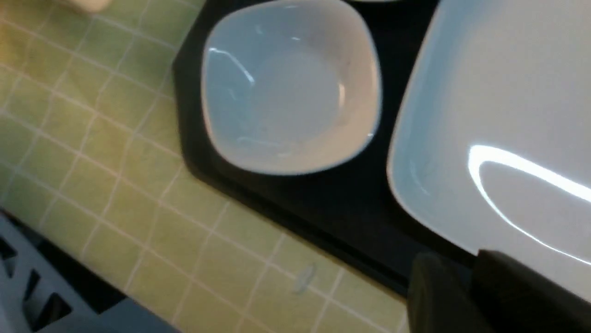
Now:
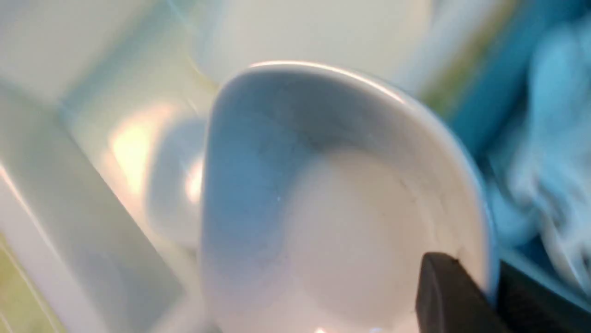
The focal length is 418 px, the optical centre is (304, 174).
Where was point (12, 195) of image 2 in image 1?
out of view
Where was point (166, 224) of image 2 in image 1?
out of view
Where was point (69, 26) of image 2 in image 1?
out of view
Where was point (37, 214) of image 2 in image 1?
out of view
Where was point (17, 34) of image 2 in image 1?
out of view
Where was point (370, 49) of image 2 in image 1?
out of view
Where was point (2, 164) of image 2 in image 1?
out of view
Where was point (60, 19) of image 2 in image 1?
out of view
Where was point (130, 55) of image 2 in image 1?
out of view
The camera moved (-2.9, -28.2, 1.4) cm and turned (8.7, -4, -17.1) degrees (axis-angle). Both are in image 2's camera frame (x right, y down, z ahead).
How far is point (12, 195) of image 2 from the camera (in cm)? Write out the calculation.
Same point in image 1: out of view, so can't triangulate
Depth by eye: about 33.3 cm
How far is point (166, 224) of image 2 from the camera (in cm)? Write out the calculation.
Same point in image 1: out of view, so can't triangulate
Depth by eye: about 41.4 cm
